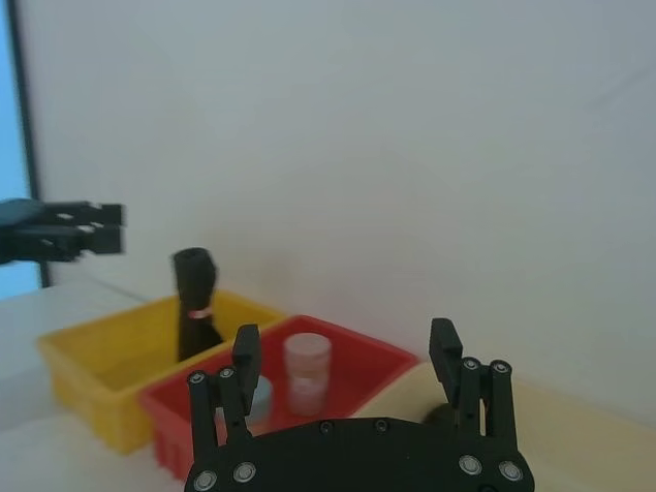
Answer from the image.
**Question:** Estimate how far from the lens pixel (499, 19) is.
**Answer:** Roughly 36.7 centimetres.

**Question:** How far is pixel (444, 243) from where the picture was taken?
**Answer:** Roughly 44.0 centimetres.

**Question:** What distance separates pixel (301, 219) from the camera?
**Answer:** Roughly 53.7 centimetres.

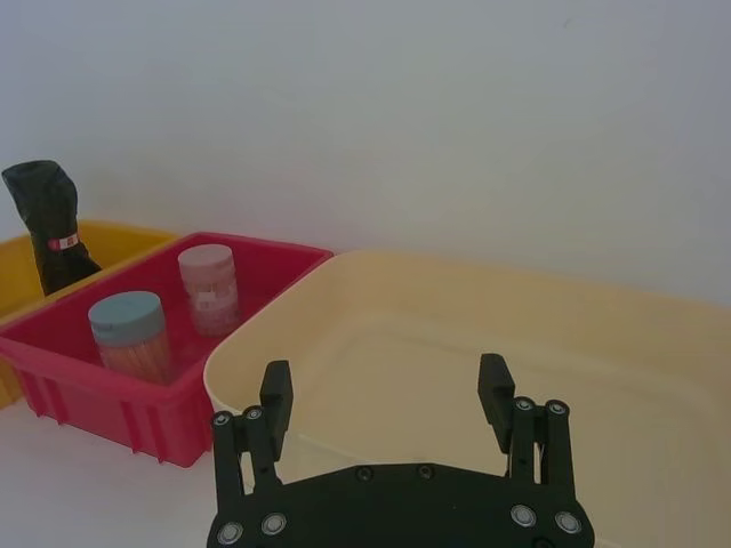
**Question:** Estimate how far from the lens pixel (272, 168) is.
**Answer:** Roughly 47.5 centimetres.

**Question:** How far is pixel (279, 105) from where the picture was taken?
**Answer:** Roughly 44.1 centimetres.

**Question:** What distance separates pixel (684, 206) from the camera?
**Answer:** Roughly 35.5 centimetres.

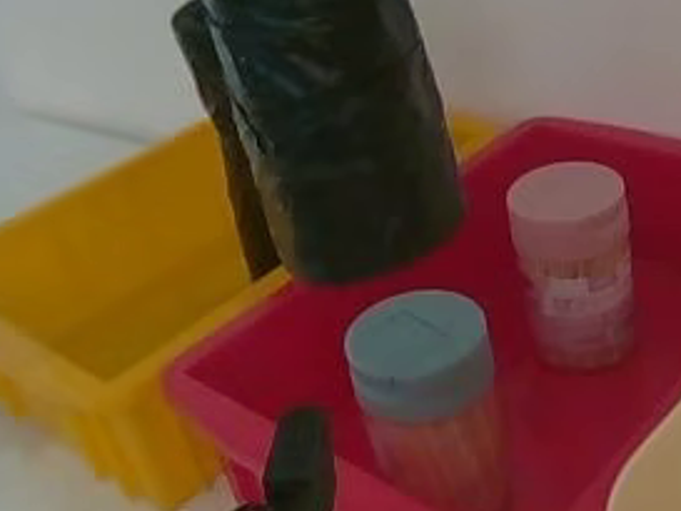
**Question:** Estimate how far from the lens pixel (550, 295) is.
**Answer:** Roughly 40.4 centimetres.

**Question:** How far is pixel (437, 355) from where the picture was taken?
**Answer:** Roughly 32.6 centimetres.

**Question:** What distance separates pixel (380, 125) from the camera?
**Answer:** Roughly 22.2 centimetres.

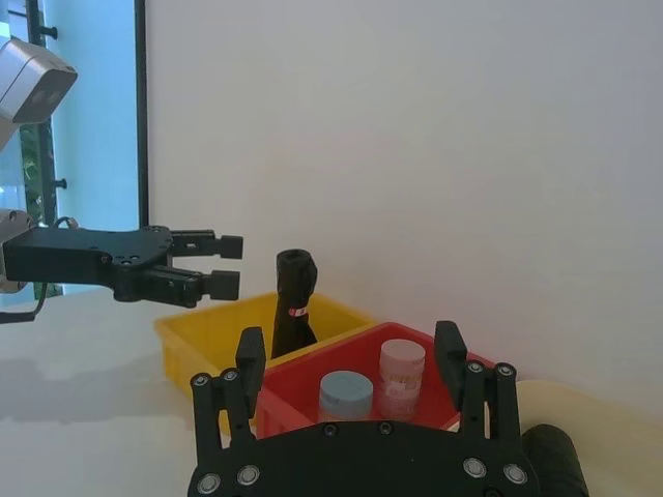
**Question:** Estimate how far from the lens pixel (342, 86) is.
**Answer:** Roughly 57.2 centimetres.

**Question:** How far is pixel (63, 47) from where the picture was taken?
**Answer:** Roughly 120.9 centimetres.

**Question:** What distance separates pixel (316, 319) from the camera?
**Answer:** Roughly 62.8 centimetres.

